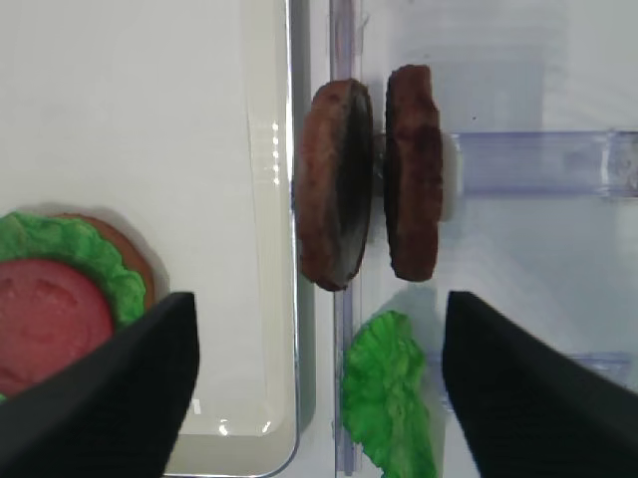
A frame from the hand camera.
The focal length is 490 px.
**From where the camera is, is the patties @ [414, 169] the more distant one compared to the point at [268, 456]?**
Nope.

**From where the camera is, is the point at [317, 206] the more distant one compared to the point at [62, 255]?**
Nope.

**From where the camera is, is the point at [500, 320] the more distant one compared to the point at [111, 271]?**
Nope.

**From where the camera is, is the point at [575, 437] the more distant one compared to the point at [11, 78]?**
Nope.

**How far apart are the patties @ [414, 169] and the point at [575, 437] in real space, point to point? (Unit: cm)**
About 11.3 centimeters.

